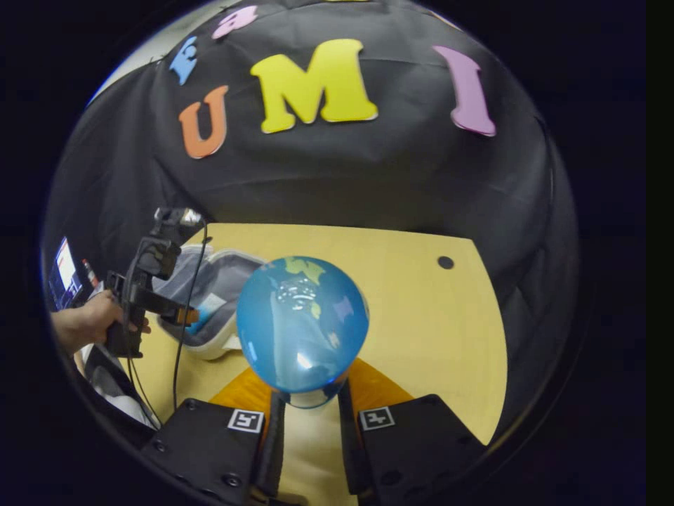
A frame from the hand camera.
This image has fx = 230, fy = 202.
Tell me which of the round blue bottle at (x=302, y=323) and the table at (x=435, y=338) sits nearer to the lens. round blue bottle
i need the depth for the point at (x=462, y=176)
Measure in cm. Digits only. 51.1
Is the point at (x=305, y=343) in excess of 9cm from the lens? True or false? False
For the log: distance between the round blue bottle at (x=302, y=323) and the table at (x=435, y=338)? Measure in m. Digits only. 0.389
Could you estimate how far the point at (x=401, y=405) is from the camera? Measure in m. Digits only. 0.078
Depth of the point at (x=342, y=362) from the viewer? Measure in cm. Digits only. 6.3
